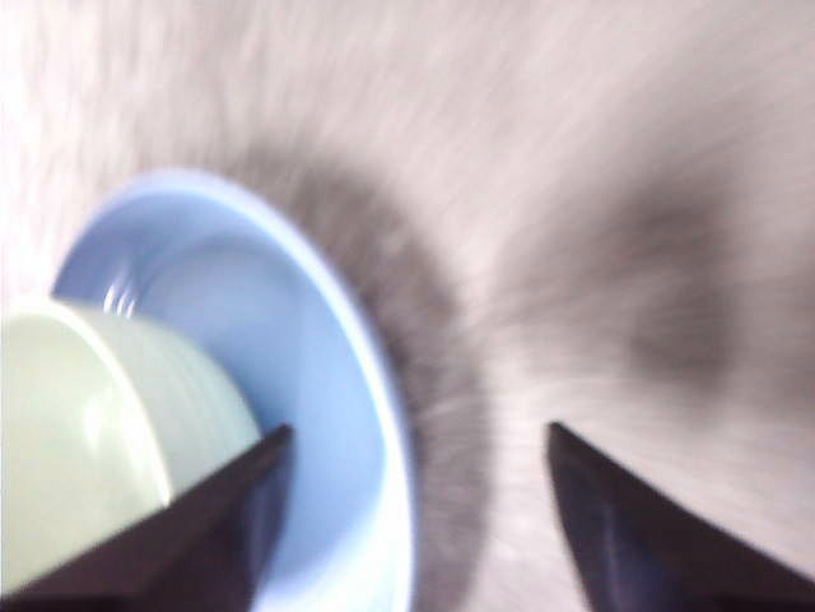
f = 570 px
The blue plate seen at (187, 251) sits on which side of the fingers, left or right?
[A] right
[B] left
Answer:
B
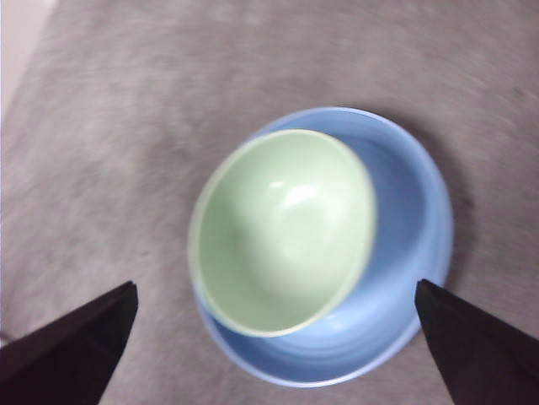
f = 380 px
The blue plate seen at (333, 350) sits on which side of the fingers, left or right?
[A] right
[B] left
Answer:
A
